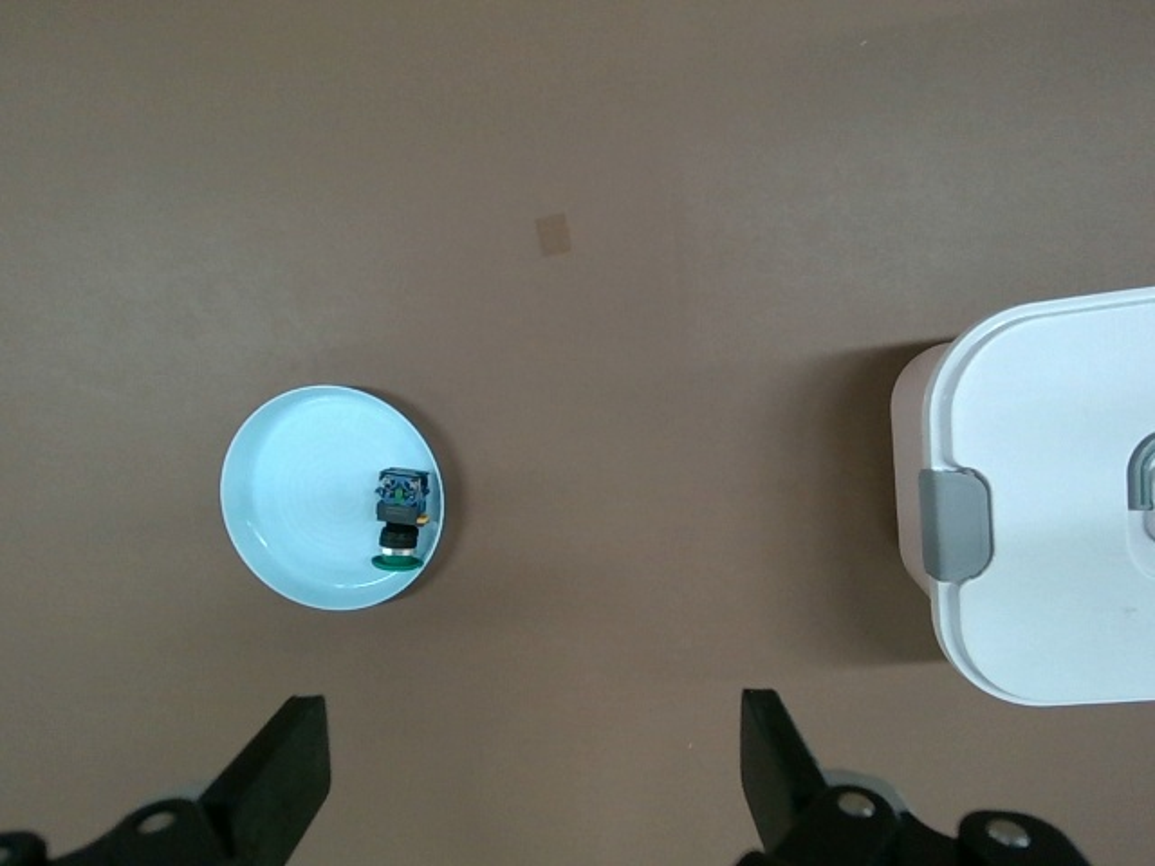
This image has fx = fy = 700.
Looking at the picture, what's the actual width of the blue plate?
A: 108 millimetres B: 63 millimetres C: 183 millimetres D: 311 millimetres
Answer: C
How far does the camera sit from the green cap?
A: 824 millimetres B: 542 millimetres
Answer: B
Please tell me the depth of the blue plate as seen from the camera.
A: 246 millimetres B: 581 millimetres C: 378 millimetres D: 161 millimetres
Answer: B
